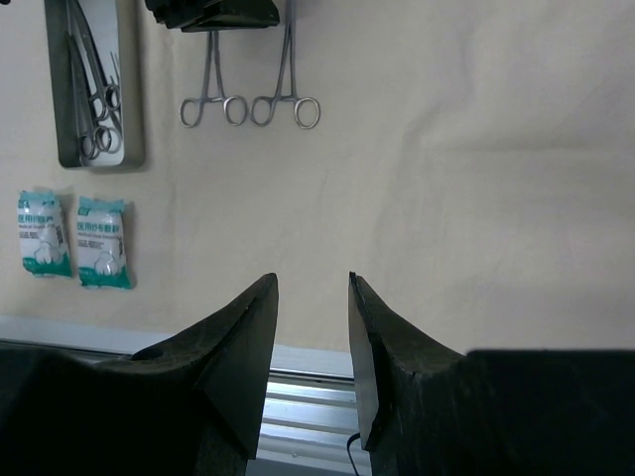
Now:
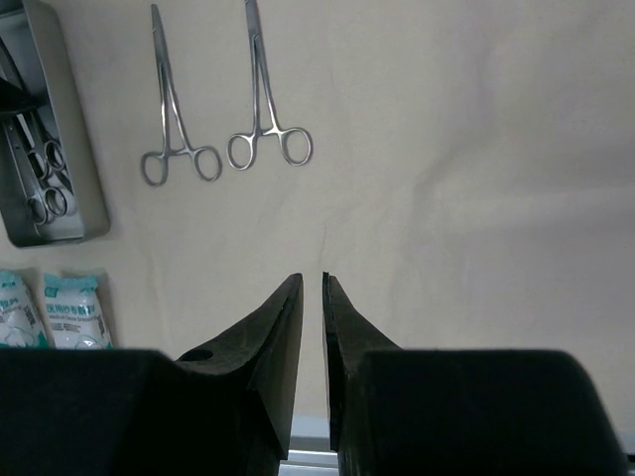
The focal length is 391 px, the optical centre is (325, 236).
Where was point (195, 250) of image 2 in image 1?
[214, 184]
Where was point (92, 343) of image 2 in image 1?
[111, 260]
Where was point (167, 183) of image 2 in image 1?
[199, 125]
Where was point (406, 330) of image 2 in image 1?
[387, 265]
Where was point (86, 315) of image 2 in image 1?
[111, 233]
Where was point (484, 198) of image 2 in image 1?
[461, 149]
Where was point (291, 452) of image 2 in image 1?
[272, 385]
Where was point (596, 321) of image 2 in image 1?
[553, 264]
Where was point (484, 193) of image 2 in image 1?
[461, 145]
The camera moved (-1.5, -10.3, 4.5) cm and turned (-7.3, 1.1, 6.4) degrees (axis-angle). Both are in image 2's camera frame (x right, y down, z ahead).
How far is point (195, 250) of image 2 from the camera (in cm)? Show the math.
Same point in image 1: (214, 184)
Lens distortion: small
Corrected for the turn = (214, 184) rotated by (7.3, -1.1, -6.4) degrees = (195, 145)
Shift in y = 145 − 250 = -105 px
Pixels from centre = 145 − 236 = -91 px
Depth = (focal length × move down − pixels from centre × move ahead) / shift = (391 × (-10.3) − (-91) × 4.5) / (-105) = (-4027.3 − (-409.5)) / (-105) = -3617.8 / (-105) = 34.5 cm
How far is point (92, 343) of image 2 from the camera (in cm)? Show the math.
Same point in image 1: (111, 260)
Lens distortion: small
Corrected for the turn = (111, 260) rotated by (7.3, -1.1, -6.4) degrees = (103, 235)
Shift in y = 235 − 343 = -108 px
Pixels from centre = 235 − 236 = -1 px
Depth = (focal length × move down − pixels from centre × move ahead) / shift = (391 × (-10.3) − (-1) × 4.5) / (-108) = (-4027.3 − (-4.5)) / (-108) = -4022.8 / (-108) = 37.2 cm
